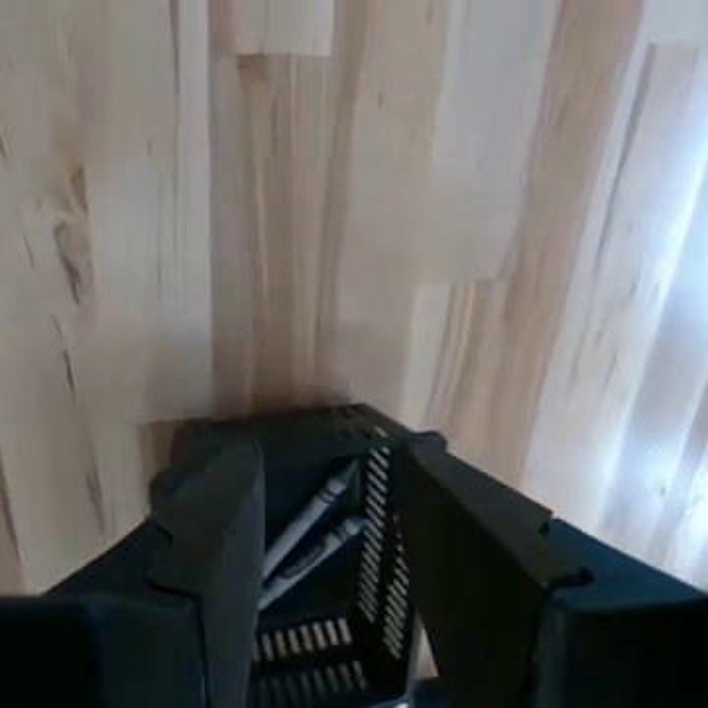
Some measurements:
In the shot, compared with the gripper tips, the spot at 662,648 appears lower.
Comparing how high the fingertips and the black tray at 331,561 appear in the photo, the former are higher.
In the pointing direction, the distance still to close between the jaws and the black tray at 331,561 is 0.170 m.
